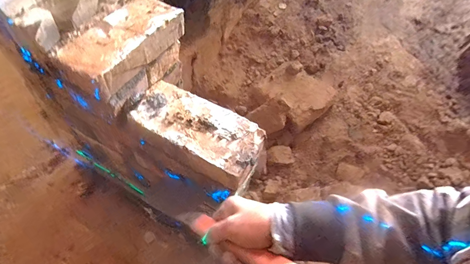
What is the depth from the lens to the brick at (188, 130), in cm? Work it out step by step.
Opposite edges: (131, 110), (254, 171)
Real span across the line of sight ≈ 23.9 cm
Span in pixels = √((254 − 131)² + (171 − 110)²) = 137 px
Focal length ≈ 290 px
Depth = focal length × real span ÷ span in pixels = 290 × 23.9 ÷ 137 = 50.6 cm
